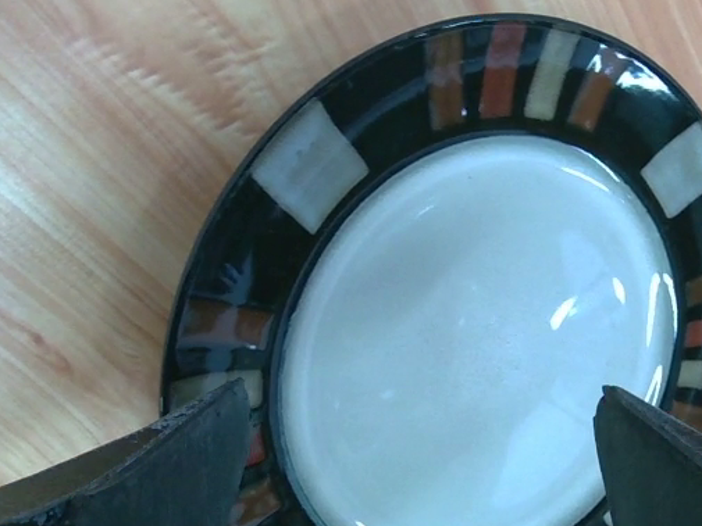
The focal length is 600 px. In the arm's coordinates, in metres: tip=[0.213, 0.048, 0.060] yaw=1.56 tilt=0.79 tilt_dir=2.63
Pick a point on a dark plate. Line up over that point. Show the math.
Dark plate: at (435, 92)
Going straight down, the gripper lands at: (359, 354)
Offset right in the picture ≈ 0.018 m
Offset up in the picture ≈ 0.077 m
Picture right, in the arm's axes = (cos(yaw), sin(yaw)) = (cos(1.56), sin(1.56)) = (0.011, 1.000)
Picture up, in the arm's axes = (-sin(yaw), cos(yaw)) = (-1.000, 0.011)
Move = offset right × picture right + offset up × picture up = 0.018 × (0.011, 1.000) + 0.077 × (-1.000, 0.011) = (-0.077, 0.019) m
New position = tip + move = (0.213, 0.048) + (-0.077, 0.019) = (0.136, 0.067) m
Distance to move = √((-0.077)² + 0.019²) = 0.079 m
Lined up already (within 0.02 m)? 0.079 ≥ 0.02, so no
